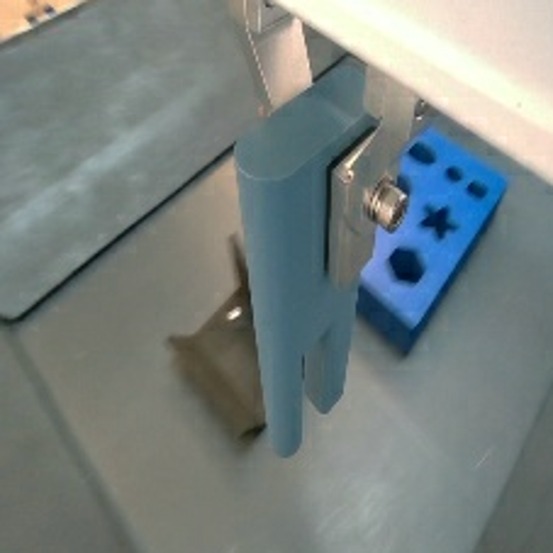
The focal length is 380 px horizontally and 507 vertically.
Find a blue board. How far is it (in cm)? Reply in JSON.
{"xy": [454, 196], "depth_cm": 47.5}
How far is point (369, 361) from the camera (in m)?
0.431
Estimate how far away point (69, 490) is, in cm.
34.8
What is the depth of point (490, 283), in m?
0.478
